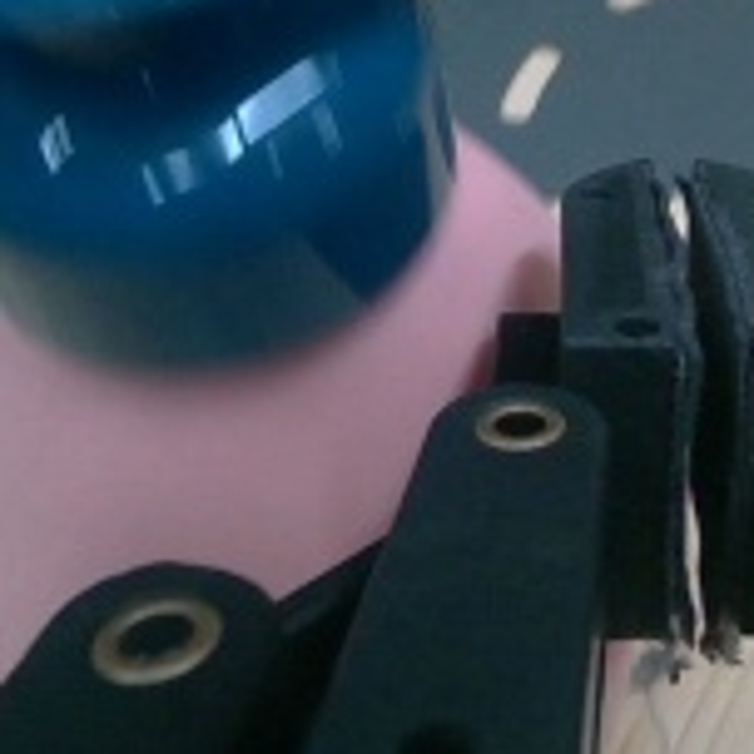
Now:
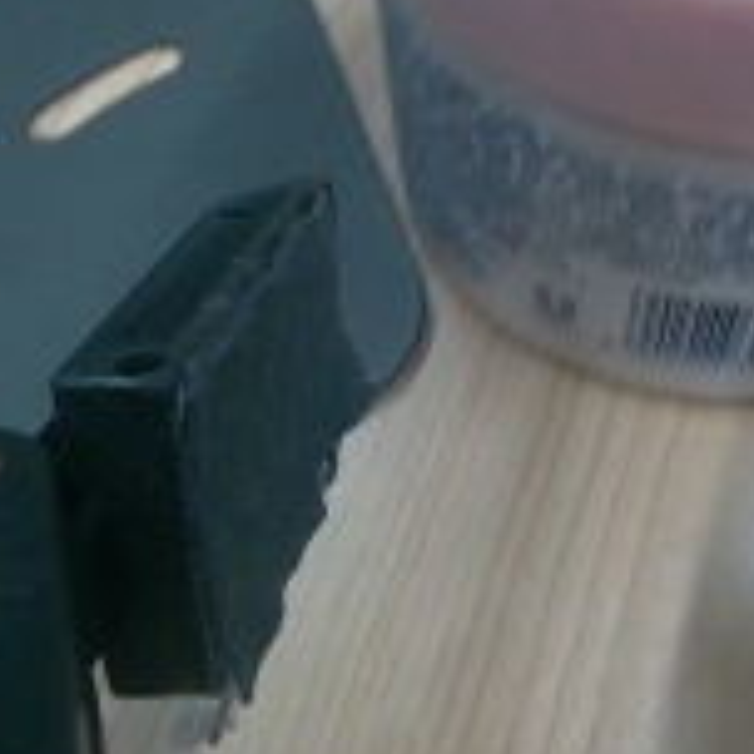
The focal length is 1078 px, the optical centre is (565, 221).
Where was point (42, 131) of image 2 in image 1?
[613, 1]
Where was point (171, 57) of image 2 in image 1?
out of view
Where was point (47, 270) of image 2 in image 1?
[613, 76]
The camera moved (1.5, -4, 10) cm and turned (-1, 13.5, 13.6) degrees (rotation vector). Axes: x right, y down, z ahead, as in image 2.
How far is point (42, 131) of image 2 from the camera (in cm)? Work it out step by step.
Match in image 1: (613, 1)
Lens distortion: small
With the camera's turn undone = (613, 1) rotated by (1, -13.5, -13.6) degrees = (301, 1)
Disparity in x = 301 - 42 = 259 px
Pixels from centre = 301 - 565 = -264 px
Depth = (focal length * move right - pixels from centre * move ahead) / disparity = (1078 * 1.5 - (-264) * 10) / 259 = (1617 - (-2640)) / 259 = 4257 / 259 = 16.4 cm
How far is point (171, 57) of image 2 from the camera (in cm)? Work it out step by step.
Match in image 1: out of view, so can't triangulate
Estimated depth: about 17.1 cm
